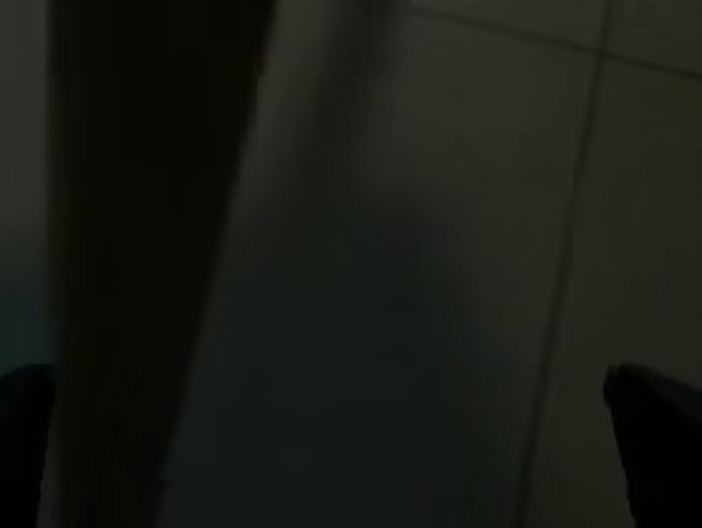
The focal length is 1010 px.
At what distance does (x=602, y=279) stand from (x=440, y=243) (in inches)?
5.12

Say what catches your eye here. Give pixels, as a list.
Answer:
- table leg (170, 51)

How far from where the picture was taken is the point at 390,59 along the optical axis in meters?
0.89

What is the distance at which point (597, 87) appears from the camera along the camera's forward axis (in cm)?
89.8

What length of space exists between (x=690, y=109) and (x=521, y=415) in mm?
323

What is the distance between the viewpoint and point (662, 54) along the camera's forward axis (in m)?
0.92

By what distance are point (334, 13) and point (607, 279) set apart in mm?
330

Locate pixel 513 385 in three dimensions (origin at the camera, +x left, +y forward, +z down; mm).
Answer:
(-121, 774, 91)

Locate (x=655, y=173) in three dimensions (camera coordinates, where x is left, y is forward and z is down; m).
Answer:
(-0.251, 0.867, -0.075)

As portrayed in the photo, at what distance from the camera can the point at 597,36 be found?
919 mm

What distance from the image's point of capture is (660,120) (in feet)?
2.92

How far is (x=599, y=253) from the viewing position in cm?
83.2

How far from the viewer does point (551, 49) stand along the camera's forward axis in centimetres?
91.0

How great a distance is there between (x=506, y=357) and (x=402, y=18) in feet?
1.06

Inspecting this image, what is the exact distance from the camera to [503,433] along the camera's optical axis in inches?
29.68
